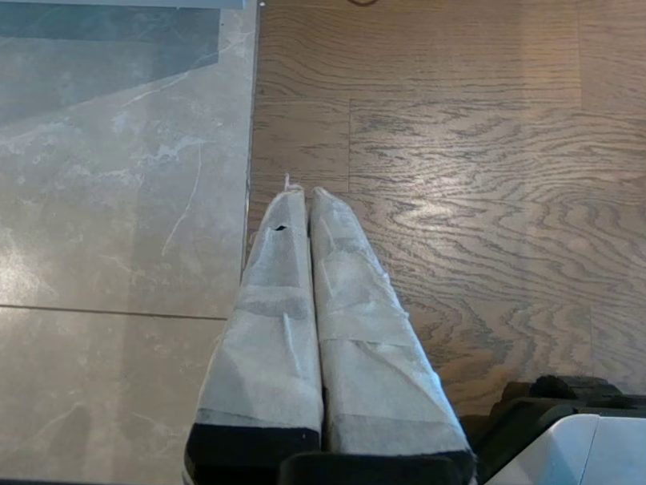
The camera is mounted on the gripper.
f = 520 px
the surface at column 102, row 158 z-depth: 65.4 centimetres
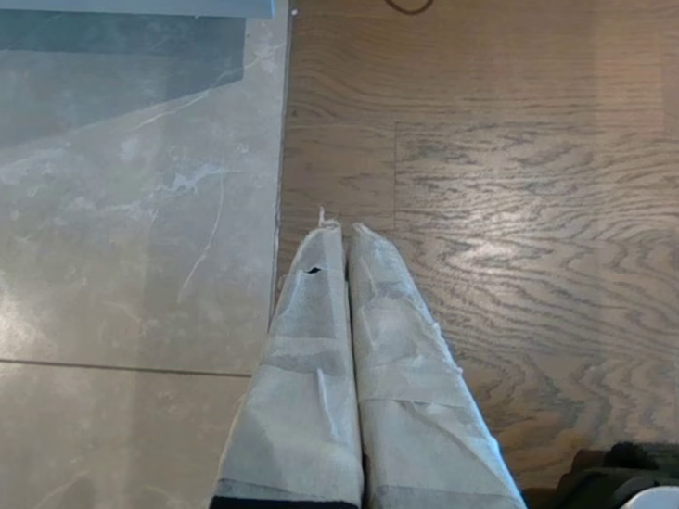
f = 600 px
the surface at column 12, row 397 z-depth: 61.6 centimetres
